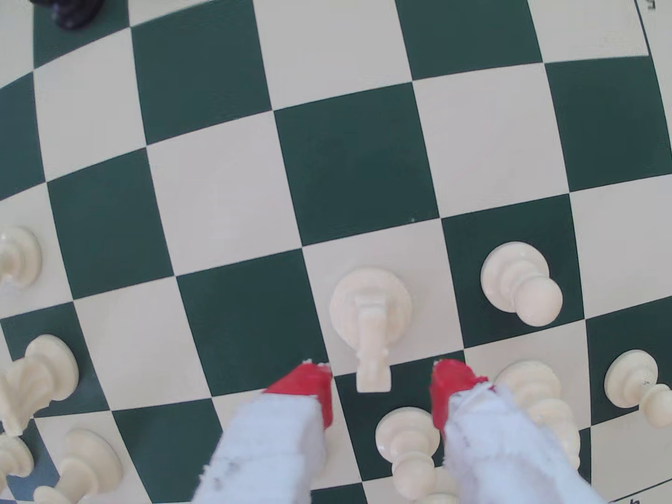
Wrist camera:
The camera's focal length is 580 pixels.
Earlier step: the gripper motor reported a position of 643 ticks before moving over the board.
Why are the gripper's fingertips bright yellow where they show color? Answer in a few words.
They're red, not yellow.
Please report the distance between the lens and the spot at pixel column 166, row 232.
About 6.0 inches
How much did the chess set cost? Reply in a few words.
Can't tell from the photo.
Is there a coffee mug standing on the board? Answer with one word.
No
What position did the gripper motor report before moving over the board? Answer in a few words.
643 ticks
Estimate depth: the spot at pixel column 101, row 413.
About 6.4 inches
